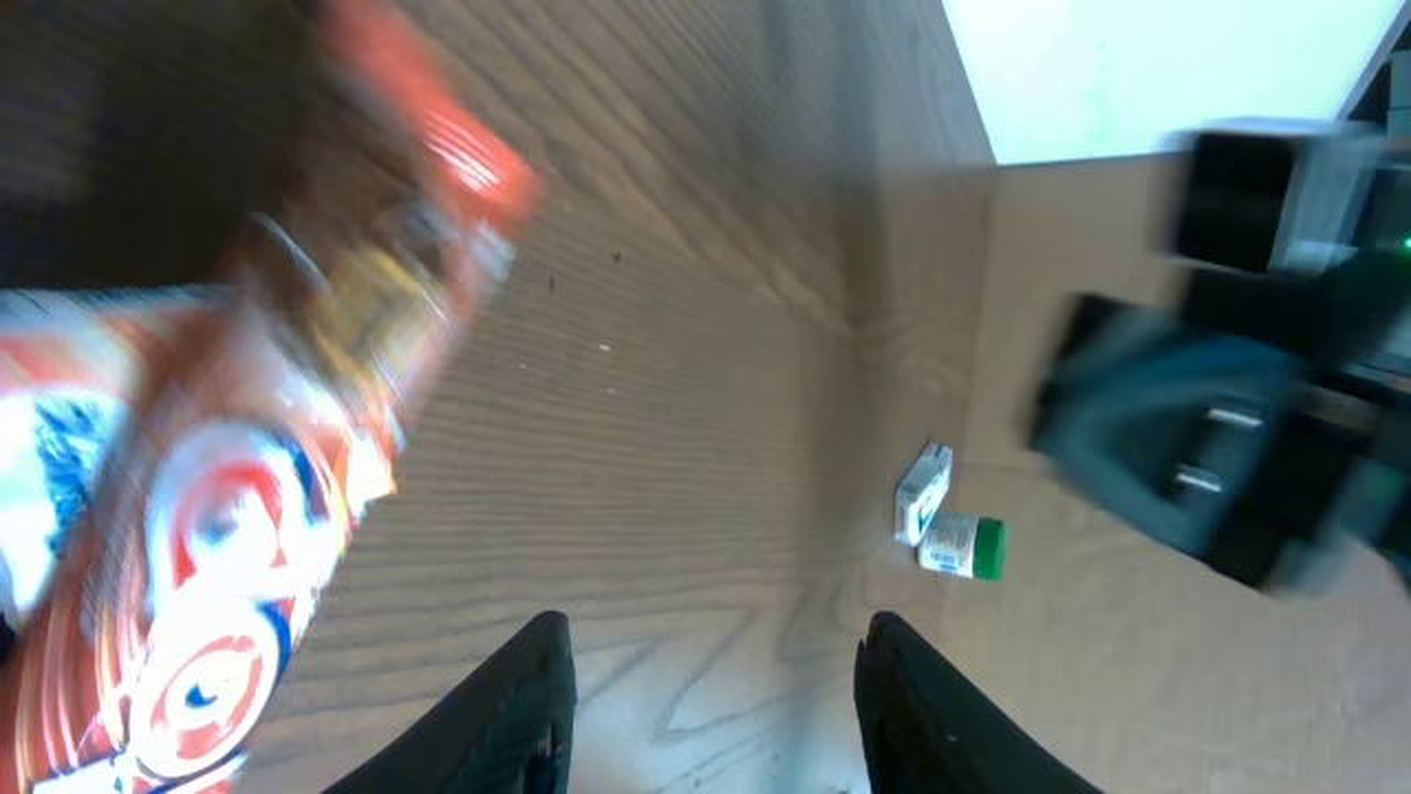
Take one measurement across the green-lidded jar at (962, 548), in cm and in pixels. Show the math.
Actual size: about 6.3 cm
Endpoints: (959, 574), (967, 515)
Size in pixels = sqrt((967 - 959)^2 + (574 - 515)^2) = 60 px
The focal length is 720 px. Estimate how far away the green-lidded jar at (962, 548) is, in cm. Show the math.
Distance = focal length * actual size / size in pixels = 720 * 6.3 / 60 = 75.6 cm
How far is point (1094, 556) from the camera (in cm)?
85.6
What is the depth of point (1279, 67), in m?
0.698
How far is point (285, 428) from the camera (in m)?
0.143
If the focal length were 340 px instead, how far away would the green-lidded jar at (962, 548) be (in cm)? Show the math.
Distance = focal length * actual size / size in pixels = 340 * 6.3 / 60 = 35.7 cm
